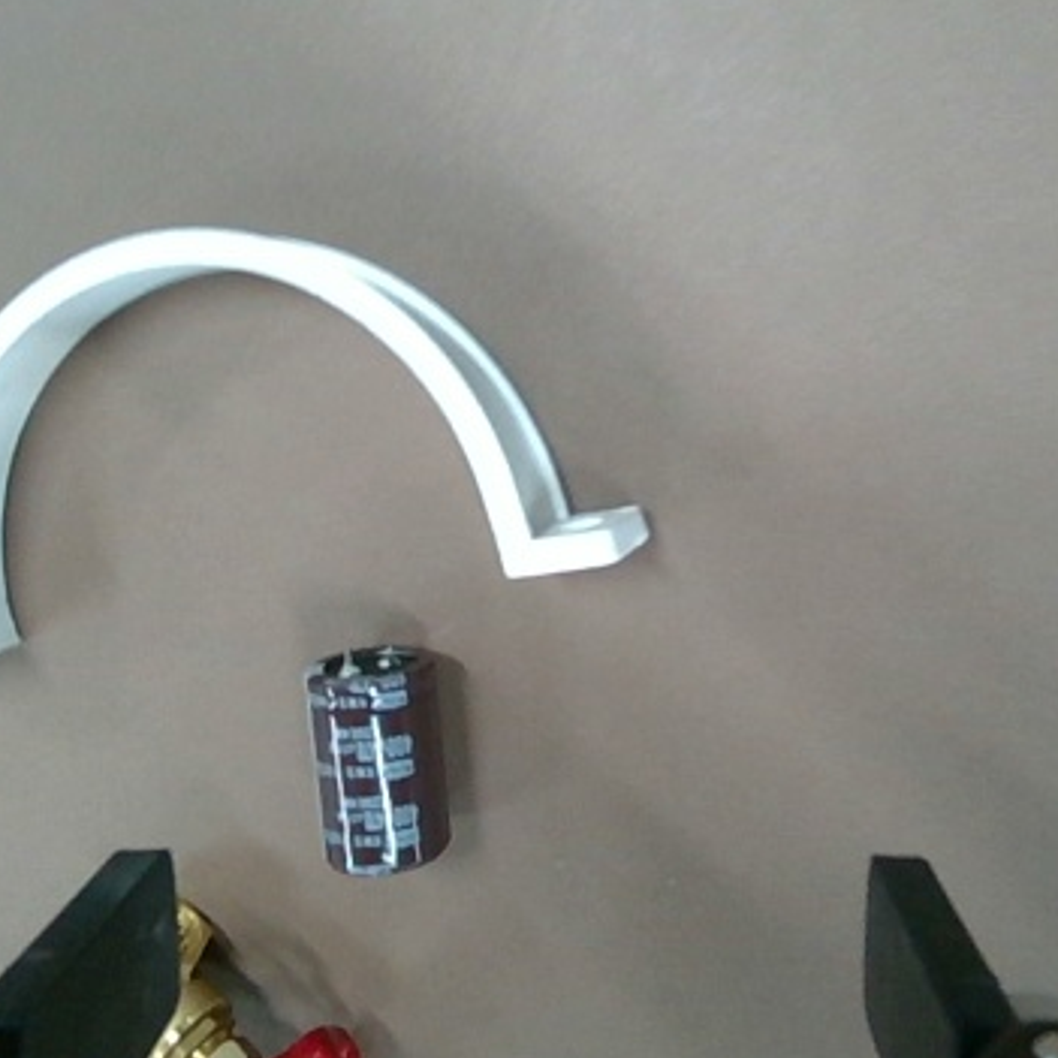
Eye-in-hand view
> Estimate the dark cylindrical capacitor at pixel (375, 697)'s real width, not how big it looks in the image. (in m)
Best guess: 0.028 metres.
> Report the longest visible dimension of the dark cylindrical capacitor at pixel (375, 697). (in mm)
My estimate is 51 millimetres.
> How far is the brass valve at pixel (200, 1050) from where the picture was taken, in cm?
Somewhere near 28.9 centimetres.
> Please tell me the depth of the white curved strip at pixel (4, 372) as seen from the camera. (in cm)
It's about 28.1 centimetres away.
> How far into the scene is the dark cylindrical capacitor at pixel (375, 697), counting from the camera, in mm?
Close to 261 millimetres.
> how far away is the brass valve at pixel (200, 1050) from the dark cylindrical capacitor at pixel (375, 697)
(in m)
They're about 0.109 metres apart.
